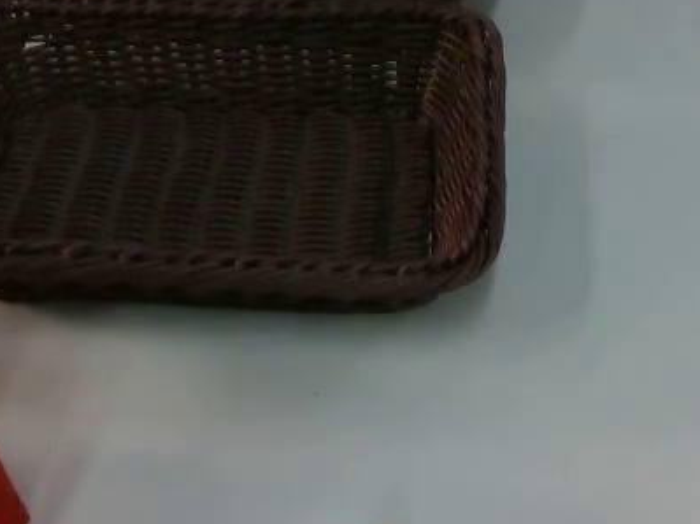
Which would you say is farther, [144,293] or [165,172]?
[165,172]

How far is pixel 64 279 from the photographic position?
466 mm

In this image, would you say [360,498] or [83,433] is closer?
[360,498]

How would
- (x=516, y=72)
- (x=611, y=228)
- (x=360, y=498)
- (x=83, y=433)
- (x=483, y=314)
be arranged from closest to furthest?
(x=360, y=498) < (x=83, y=433) < (x=483, y=314) < (x=611, y=228) < (x=516, y=72)

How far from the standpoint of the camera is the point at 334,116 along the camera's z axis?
0.583m

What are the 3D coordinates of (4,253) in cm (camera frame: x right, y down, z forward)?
(-14.5, -0.3, 45.7)

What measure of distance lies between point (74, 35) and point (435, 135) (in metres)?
0.199

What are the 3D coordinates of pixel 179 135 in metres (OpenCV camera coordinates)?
(-0.090, -0.067, 0.576)

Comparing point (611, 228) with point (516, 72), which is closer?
point (611, 228)

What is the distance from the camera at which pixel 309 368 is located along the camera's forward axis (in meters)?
0.484

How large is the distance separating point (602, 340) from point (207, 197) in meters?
0.208

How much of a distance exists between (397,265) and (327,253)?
78mm

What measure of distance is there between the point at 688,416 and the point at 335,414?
0.153m

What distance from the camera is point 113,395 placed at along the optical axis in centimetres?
47.9

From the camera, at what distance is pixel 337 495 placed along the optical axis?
0.439m

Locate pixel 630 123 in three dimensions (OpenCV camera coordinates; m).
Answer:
(0.154, -0.076, 0.588)

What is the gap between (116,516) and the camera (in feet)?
1.435

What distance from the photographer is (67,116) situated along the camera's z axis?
59.0cm

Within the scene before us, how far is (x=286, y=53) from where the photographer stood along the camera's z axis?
1.879 feet

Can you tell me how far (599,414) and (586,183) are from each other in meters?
0.147

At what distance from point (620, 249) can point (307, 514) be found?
0.207m

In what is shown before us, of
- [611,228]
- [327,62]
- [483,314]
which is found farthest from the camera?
[327,62]

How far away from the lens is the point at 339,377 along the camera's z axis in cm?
47.9
